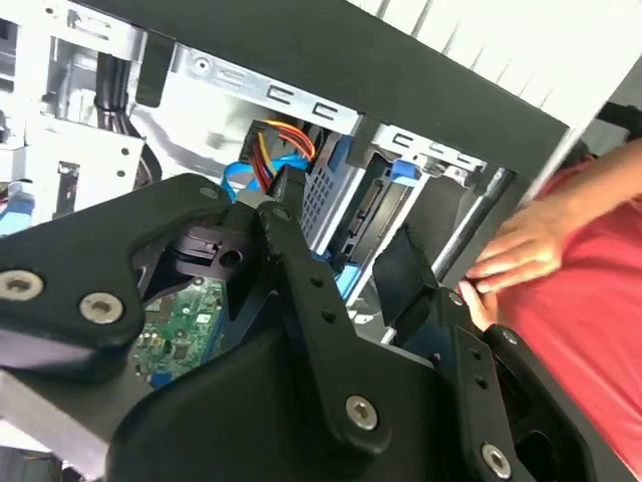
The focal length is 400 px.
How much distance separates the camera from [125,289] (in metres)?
0.067

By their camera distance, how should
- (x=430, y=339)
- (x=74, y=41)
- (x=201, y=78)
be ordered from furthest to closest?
1. (x=201, y=78)
2. (x=74, y=41)
3. (x=430, y=339)

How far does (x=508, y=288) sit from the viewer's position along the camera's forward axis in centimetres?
82.0

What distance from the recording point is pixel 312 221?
270 millimetres

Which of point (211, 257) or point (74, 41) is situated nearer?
point (211, 257)

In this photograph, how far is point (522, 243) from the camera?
0.503m

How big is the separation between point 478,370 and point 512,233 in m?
0.471

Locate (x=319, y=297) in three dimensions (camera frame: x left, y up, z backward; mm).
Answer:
(0, -12, -84)

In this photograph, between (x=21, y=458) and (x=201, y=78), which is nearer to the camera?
(x=201, y=78)

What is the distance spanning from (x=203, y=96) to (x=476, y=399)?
0.307m

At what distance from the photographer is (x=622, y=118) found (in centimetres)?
76.8

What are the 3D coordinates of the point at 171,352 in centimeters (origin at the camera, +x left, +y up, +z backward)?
(16.6, -12.7, -44.4)

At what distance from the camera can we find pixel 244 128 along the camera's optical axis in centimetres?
34.5

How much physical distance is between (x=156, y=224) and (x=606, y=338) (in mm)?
792

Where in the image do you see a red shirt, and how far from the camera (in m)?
(602, 291), 0.680 m

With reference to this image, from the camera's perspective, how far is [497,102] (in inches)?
8.01

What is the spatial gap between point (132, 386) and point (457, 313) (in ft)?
0.283

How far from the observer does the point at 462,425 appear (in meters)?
0.071
